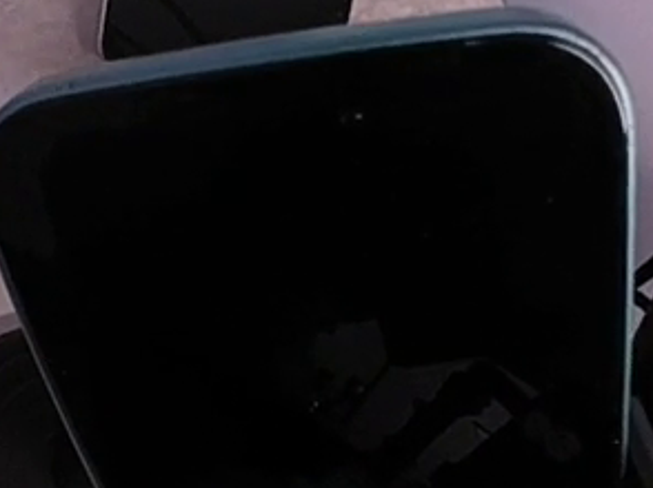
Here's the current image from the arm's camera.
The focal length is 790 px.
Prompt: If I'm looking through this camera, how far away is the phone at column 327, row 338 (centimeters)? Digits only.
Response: 8.3

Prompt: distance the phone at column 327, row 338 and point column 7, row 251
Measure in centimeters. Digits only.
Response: 3.5

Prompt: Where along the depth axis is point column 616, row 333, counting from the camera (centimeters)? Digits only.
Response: 8.1

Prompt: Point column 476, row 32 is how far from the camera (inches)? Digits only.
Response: 2.7

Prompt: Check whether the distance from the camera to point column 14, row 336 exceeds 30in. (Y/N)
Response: N

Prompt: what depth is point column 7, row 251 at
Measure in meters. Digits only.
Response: 0.080

